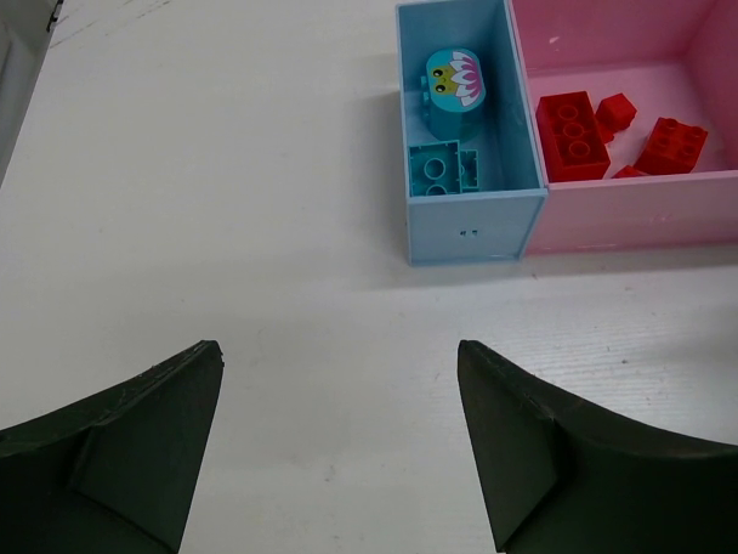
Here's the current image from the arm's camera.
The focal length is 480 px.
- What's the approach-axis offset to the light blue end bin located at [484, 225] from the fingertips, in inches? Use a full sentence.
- Counting only the direction the gripper points, the light blue end bin located at [484, 225] is ahead of the jaw tips by 5 in.
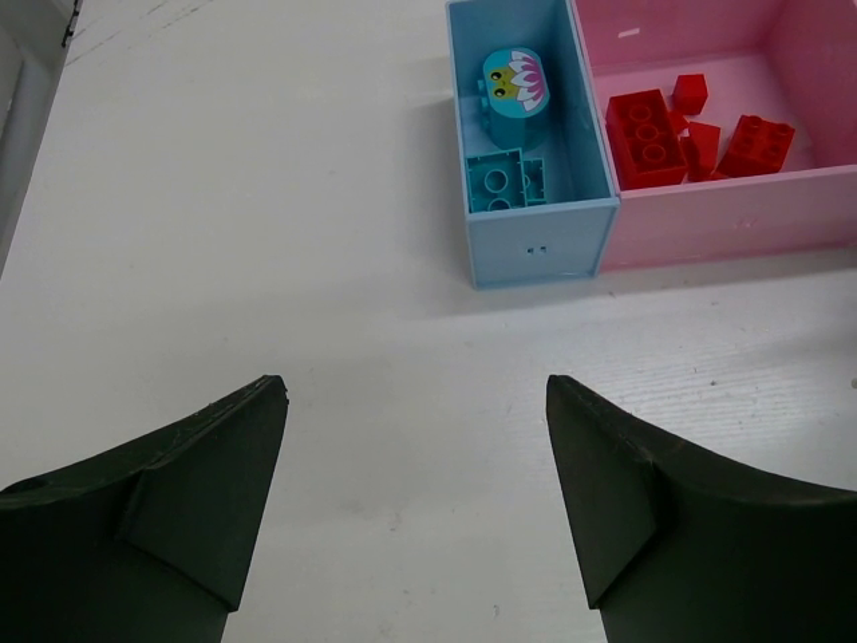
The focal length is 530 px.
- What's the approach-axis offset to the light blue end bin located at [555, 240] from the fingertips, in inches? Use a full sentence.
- Counting only the direction the gripper points, the light blue end bin located at [555, 240] is ahead of the jaw tips by 5 in.
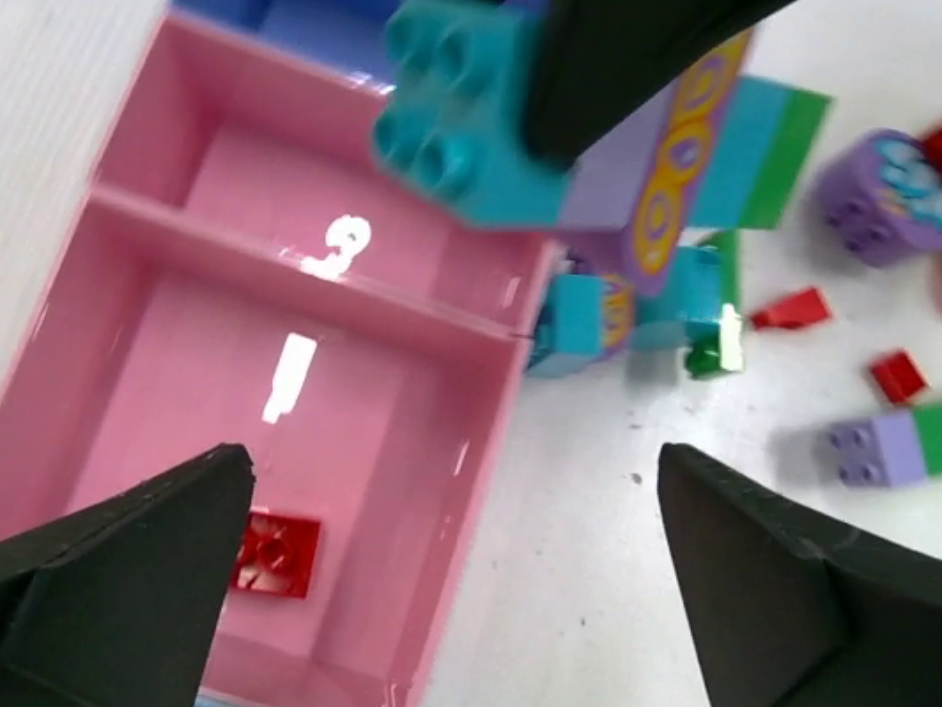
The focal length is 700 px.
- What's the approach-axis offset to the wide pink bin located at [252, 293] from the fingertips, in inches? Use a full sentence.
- Counting only the direction the gripper points, the wide pink bin located at [252, 293] is ahead of the jaw tips by 6 in.
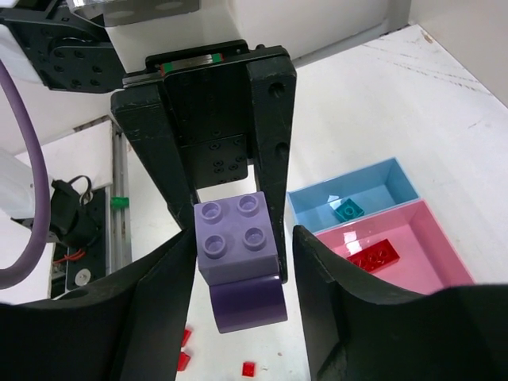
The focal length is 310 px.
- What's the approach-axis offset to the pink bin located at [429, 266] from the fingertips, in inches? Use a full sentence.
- Counting only the direction the gripper points, the pink bin located at [429, 266] is ahead of the jaw tips by 5 in.
